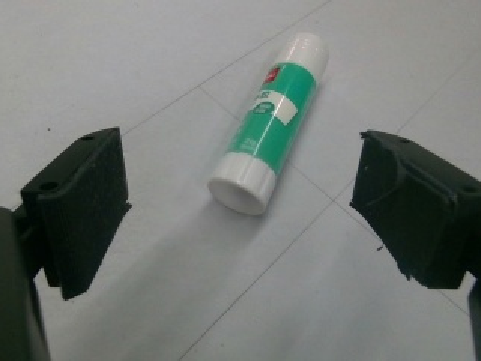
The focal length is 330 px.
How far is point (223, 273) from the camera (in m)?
0.130
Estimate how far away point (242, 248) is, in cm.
13.5
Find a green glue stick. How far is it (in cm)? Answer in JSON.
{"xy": [242, 181], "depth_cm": 12.4}
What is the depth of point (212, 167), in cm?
15.4
